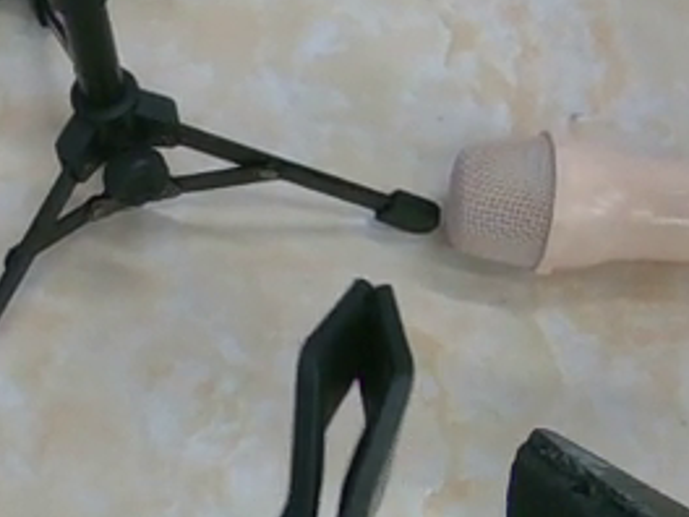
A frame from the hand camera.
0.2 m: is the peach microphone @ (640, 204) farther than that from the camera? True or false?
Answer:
True.
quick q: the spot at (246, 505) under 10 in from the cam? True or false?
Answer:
False.
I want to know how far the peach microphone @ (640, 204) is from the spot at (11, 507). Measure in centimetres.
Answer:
23.6 cm.
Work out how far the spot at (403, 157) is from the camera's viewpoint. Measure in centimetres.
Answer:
44.6 cm.
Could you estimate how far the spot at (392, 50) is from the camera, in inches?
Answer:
18.5 in.
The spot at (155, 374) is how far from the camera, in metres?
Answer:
0.398 m.
